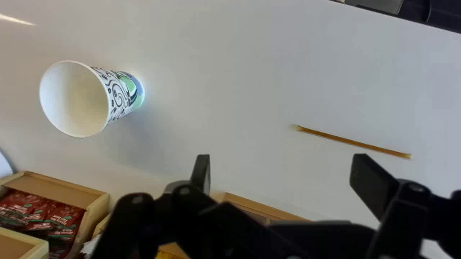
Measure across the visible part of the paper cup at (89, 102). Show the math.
True size ~ 8.6 cm
Endpoints: (82, 137), (97, 67)
Apparent size = sqrt((97 - 82)**2 + (137 - 67)**2) = 72 px
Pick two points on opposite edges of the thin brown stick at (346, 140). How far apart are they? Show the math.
True size ~ 16.5 cm
Endpoints: (295, 127), (411, 157)
Apparent size = sqrt((411 - 295)**2 + (157 - 127)**2) = 120 px
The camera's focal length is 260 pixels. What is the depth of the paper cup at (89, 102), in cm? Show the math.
Depth = focal length * true size / apparent size = 260 * 8.6 / 72 = 31.1 cm
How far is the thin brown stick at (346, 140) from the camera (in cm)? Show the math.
Depth = focal length * true size / apparent size = 260 * 16.5 / 120 = 35.8 cm
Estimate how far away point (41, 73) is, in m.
0.426
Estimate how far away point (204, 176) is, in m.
0.132
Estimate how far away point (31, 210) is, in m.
0.421
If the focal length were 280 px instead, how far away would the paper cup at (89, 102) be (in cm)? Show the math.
Depth = focal length * true size / apparent size = 280 * 8.6 / 72 = 33.4 cm
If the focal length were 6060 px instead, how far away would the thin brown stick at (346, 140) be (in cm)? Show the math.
Depth = focal length * true size / apparent size = 6060 * 16.5 / 120 = 833.2 cm
